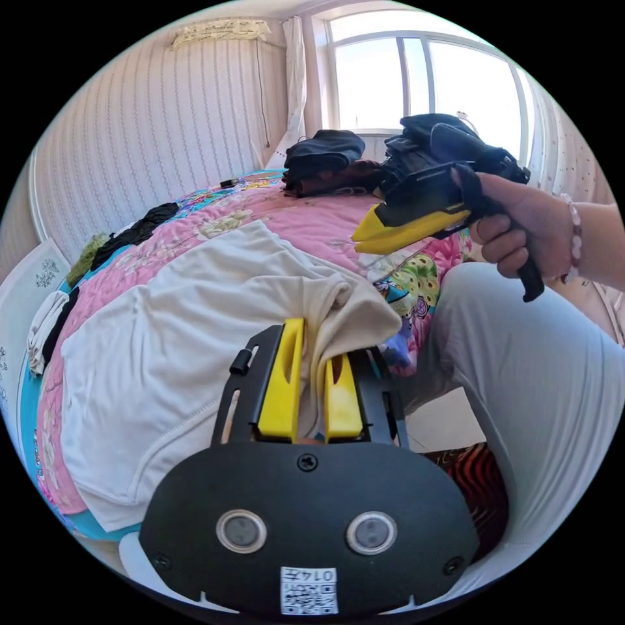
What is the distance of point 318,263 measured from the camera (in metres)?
0.248

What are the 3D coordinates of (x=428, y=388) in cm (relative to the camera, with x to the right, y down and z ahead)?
(29.6, 18.1, 40.7)

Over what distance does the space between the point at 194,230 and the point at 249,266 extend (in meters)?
0.421

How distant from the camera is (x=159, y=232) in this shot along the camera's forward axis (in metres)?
0.508

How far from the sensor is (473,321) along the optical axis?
219 millimetres

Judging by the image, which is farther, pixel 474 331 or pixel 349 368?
pixel 474 331

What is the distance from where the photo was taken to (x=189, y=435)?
12.8cm

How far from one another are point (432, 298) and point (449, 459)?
0.284m

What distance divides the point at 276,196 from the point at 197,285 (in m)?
0.541

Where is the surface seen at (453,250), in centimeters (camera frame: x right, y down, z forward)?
(34.3, -17.1, 36.1)

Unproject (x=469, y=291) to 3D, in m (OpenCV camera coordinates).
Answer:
(0.256, -0.047, 0.241)

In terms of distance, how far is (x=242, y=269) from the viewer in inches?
9.74

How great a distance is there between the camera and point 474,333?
21.3 centimetres

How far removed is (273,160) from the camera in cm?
160.0

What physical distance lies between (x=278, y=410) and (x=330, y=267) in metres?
0.209

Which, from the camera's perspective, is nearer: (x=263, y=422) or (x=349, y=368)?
(x=263, y=422)

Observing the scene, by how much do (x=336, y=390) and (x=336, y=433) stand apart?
19mm

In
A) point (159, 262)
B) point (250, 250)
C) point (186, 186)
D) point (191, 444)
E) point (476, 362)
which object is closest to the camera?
point (191, 444)

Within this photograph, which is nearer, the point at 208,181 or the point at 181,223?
the point at 181,223

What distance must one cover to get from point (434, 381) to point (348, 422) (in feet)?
1.396

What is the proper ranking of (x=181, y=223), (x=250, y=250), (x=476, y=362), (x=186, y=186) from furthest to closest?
(x=186, y=186), (x=181, y=223), (x=250, y=250), (x=476, y=362)

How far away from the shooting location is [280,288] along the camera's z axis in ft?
0.694

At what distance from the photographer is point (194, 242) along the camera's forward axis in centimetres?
41.4
